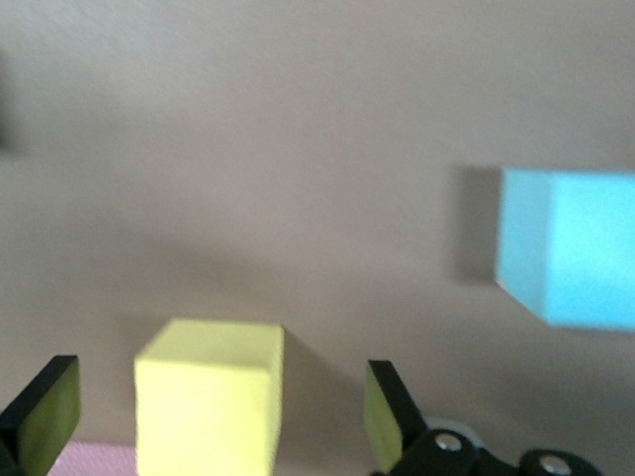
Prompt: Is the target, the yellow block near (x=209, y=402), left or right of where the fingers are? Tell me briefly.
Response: To reach the yellow block near (x=209, y=402), the hand has to go left.

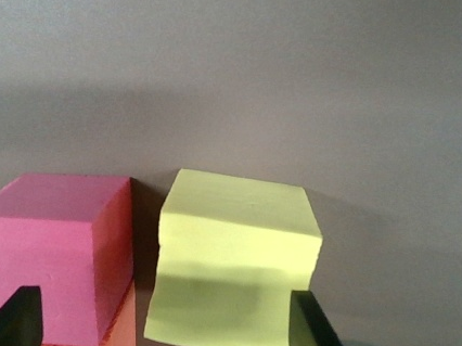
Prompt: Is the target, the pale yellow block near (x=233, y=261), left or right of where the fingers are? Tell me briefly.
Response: To reach the pale yellow block near (x=233, y=261), the hand has to go right.

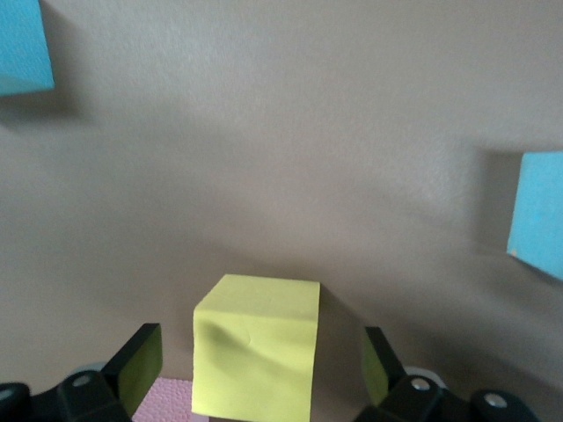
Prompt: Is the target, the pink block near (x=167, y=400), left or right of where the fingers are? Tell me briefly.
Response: To reach the pink block near (x=167, y=400), the hand has to go left.

